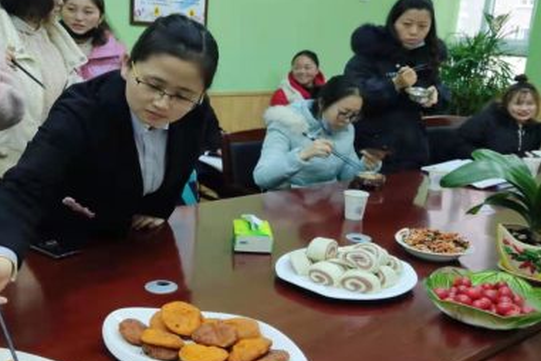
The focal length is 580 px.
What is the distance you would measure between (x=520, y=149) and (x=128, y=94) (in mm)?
2847

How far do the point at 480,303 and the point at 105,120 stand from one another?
0.85 m

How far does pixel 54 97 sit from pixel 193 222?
40.0 inches

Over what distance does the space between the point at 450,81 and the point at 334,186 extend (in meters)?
4.08

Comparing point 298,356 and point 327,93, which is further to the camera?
point 327,93

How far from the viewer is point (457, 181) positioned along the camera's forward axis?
1347 millimetres

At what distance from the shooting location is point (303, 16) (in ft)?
16.1

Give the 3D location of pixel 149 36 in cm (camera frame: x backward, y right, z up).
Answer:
(-115, -24, 29)

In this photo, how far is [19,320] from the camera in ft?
3.16

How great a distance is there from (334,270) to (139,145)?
52 centimetres

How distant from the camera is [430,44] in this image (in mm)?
2761

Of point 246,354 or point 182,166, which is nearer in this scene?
point 246,354

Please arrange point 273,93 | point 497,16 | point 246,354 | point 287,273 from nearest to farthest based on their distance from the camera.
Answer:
point 246,354, point 287,273, point 273,93, point 497,16

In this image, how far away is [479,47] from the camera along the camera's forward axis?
5.68 m

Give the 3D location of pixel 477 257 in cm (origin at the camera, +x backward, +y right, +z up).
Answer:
(-152, 53, -20)

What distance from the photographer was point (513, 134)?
3.48 m

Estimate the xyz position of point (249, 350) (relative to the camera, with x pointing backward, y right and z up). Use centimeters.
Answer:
(-87, -3, -26)

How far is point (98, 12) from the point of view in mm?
2691

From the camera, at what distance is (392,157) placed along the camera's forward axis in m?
2.75

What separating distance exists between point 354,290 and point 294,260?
15 cm

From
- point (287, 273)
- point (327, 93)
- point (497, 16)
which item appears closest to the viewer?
point (287, 273)

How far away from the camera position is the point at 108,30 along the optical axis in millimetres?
2818

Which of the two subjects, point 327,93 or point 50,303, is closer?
point 50,303
